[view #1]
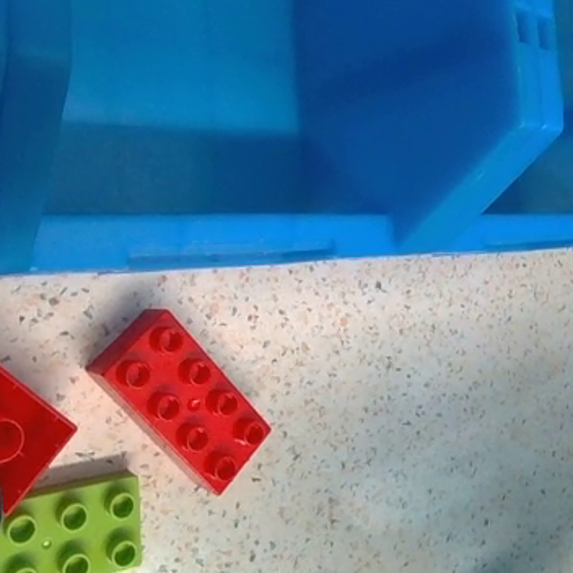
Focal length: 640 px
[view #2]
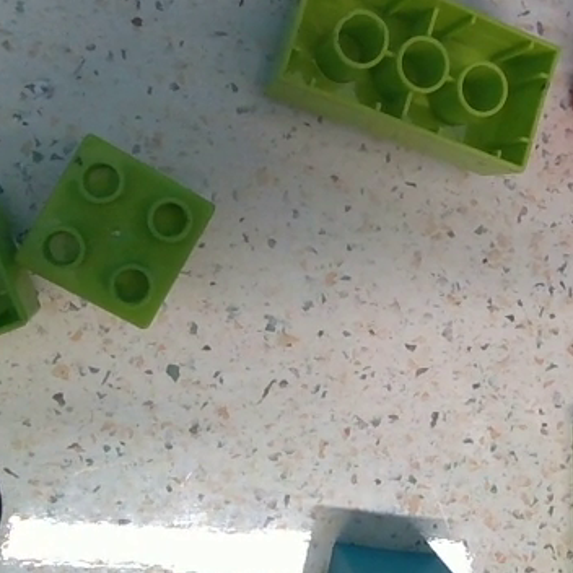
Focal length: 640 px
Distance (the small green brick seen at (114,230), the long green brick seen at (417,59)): 8.1 centimetres
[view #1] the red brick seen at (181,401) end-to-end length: 6.6 centimetres
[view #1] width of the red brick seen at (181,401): 3.2 centimetres
